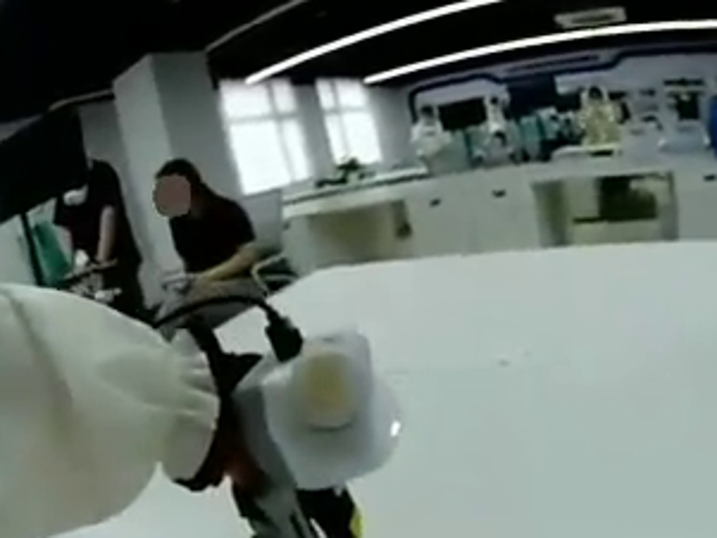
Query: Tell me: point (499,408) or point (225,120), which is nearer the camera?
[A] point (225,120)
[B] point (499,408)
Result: B
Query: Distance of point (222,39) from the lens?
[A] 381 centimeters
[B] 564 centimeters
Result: A
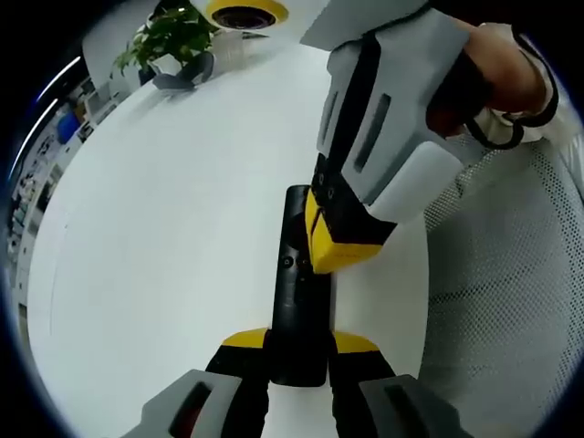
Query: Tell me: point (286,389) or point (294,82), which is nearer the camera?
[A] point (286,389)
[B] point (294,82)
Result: A
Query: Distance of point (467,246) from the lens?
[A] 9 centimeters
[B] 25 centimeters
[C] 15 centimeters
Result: C
